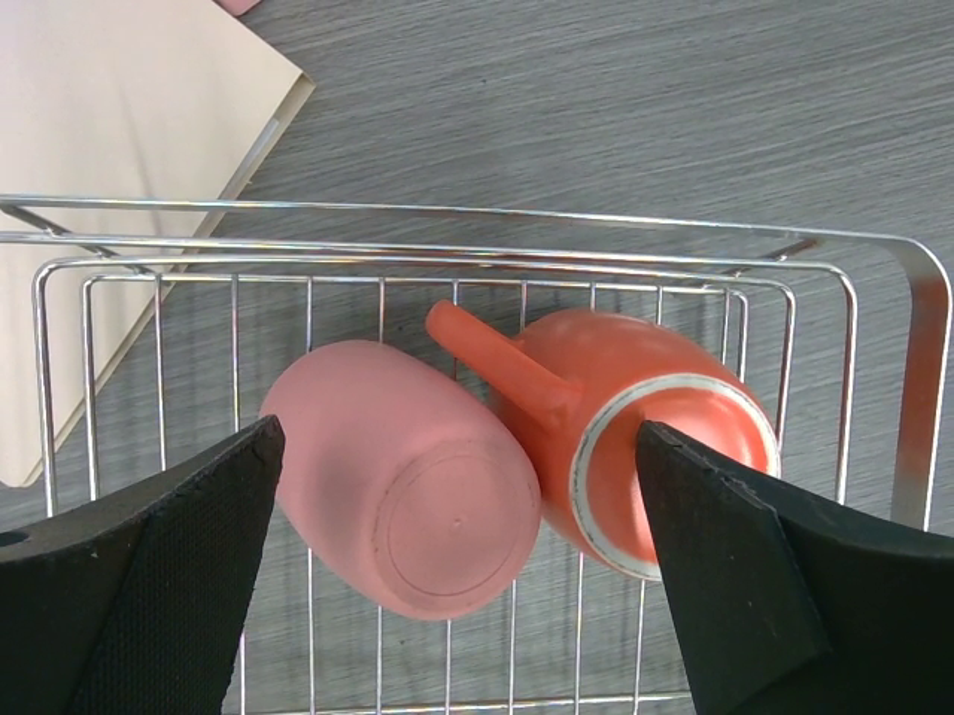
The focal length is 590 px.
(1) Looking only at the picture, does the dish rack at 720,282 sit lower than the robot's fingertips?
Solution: No.
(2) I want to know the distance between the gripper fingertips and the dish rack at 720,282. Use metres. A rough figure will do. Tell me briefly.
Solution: Distance is 0.18 m.
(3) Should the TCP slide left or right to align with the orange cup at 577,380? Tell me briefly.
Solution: Pretty sure it's right.
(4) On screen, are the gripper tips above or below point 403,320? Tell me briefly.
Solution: In the frame, the gripper tips are below point 403,320.
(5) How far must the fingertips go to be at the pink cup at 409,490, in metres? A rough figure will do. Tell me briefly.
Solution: The pink cup at 409,490 is 0.02 m away.
